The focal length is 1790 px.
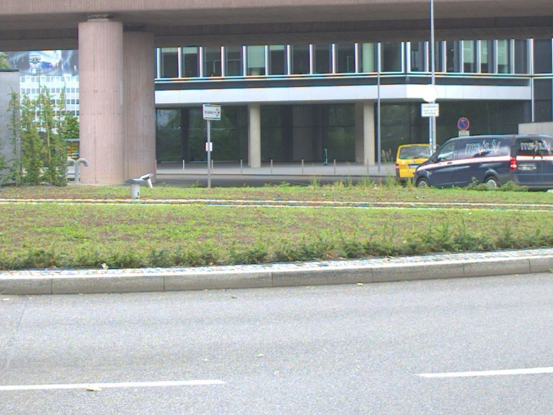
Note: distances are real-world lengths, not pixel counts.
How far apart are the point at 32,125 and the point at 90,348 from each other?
70.9ft

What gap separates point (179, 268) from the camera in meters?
20.3

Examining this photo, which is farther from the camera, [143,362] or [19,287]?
[19,287]

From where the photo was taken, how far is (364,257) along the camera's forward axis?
70.7ft

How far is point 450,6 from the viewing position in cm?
7687

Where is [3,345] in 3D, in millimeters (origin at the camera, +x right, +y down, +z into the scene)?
(-2205, 1106, 14417)

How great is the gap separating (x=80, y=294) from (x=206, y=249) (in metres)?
3.31

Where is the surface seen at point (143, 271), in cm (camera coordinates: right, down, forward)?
(-149, 71, 2009)

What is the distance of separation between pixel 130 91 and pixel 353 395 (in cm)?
6874

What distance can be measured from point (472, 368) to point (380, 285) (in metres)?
6.59

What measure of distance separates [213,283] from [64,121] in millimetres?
17576

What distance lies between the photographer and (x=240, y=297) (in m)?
18.4

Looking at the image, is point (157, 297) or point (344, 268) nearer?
point (157, 297)

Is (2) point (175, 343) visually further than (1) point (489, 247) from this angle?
No

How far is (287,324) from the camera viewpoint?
1615 centimetres

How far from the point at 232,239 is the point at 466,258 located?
10.2 feet

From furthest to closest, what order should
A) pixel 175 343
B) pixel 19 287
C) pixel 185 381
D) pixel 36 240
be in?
pixel 36 240 > pixel 19 287 > pixel 175 343 > pixel 185 381

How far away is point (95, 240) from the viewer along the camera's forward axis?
2228cm

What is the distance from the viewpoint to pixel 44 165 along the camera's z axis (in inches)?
1397

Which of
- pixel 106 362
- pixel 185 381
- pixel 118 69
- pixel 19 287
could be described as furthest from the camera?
pixel 118 69

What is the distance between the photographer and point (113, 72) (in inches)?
3127

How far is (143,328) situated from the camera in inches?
619

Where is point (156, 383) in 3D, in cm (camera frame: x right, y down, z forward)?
(-81, 118, 1207)
